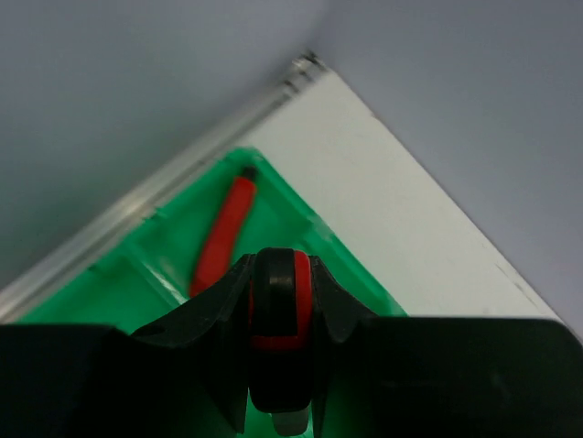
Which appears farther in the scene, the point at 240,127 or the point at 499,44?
the point at 240,127

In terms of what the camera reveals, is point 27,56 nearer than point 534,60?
Yes

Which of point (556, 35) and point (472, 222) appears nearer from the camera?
point (556, 35)

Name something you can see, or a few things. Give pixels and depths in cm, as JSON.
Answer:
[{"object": "red-and-black tool handle", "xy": [278, 315], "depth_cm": 9.7}, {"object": "green container tray", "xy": [347, 274], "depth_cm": 41.1}]

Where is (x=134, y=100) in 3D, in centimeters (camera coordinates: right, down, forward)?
(-12.7, -9.5, 28.8)

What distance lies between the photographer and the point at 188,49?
0.290 m

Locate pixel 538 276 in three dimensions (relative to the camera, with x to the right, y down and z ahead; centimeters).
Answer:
(35.0, 8.1, 49.6)

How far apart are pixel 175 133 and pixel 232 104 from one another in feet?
0.317

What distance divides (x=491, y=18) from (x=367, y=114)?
0.646ft

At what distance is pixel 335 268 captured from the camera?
41.7cm

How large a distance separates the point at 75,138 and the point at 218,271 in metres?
0.176

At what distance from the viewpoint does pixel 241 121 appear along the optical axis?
475 mm

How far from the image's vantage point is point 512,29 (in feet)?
1.059

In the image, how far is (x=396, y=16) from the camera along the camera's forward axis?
390mm

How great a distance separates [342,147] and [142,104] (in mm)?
265

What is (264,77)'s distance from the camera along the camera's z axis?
46.7cm

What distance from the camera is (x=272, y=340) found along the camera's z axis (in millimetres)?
96

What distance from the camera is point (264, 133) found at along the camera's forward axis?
0.456 m
